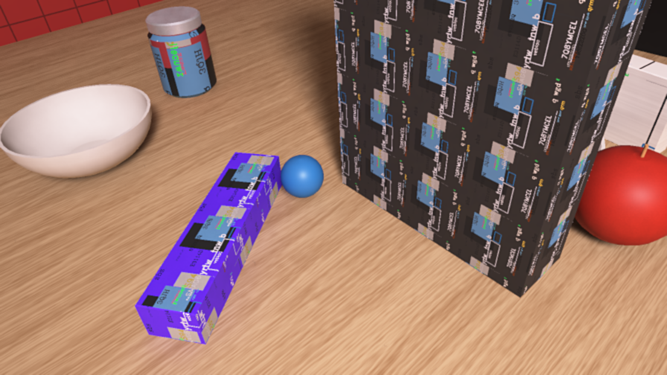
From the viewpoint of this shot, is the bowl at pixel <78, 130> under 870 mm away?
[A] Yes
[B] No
A
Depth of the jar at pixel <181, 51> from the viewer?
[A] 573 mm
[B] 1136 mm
A
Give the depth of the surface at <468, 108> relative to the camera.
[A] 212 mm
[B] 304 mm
B
